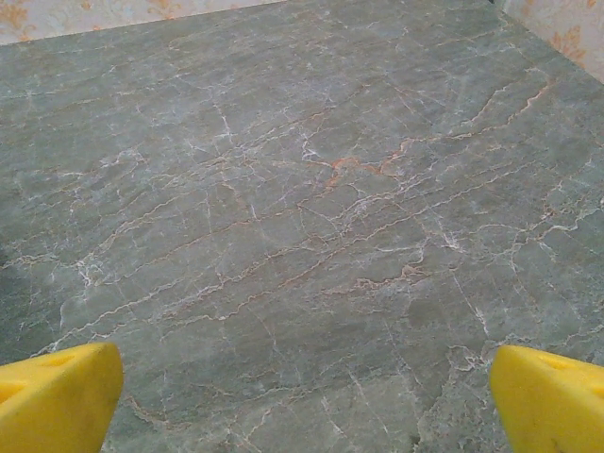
Out of pixel 379,166 and pixel 283,317, the one further from the camera is pixel 379,166.
Out of pixel 269,263 and pixel 324,354, the one further from the camera is pixel 269,263.
Out of pixel 41,287 and pixel 478,378, the one further from the camera is pixel 41,287.
Pixel 478,378 and pixel 324,354 sit about 6.2 cm from each other.
Measured from the camera, pixel 161,171 is 23.2 cm away.
distance from pixel 269,263 to pixel 379,166 is roughly 9.2 cm
Between pixel 41,287 and pixel 161,171, the distance is 9.1 cm.
